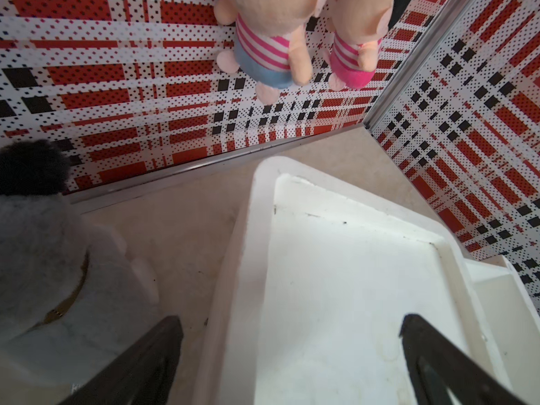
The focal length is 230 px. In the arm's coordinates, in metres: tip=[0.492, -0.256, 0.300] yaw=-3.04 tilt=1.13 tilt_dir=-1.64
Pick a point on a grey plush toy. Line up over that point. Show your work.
Grey plush toy: pixel (54, 297)
Where the gripper would land: (272, 336)
Offset right in the picture: about -0.143 m
Offset up in the picture: about 0.030 m
Picture right, in the arm's axes = (cos(yaw), sin(yaw)) = (cos(-3.04), sin(-3.04)) = (-0.995, -0.101)
Picture up, in the arm's axes = (-sin(yaw), cos(yaw)) = (0.101, -0.995)
Move = offset right * picture right + offset up * picture up = -0.143 * (-0.995, -0.101) + 0.030 * (0.101, -0.995) = (0.145, -0.015) m
New position = tip + move = (0.492, -0.256) + (0.145, -0.015) = (0.637, -0.271) m
Length of the move = sqrt(0.145^2 + (-0.015)^2) = 0.146 m
Lined up before moving (within 0.02 m)? 0.146 >= 0.02, so no
